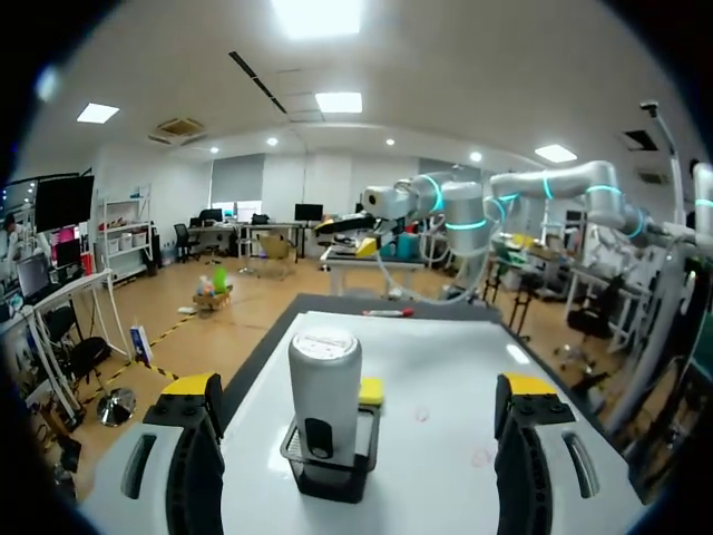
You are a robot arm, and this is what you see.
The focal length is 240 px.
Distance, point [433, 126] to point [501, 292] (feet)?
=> 9.7
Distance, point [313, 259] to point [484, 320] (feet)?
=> 15.2
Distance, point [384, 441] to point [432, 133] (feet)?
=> 13.9
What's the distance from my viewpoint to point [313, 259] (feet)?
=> 16.5
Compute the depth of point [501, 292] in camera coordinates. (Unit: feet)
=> 11.4
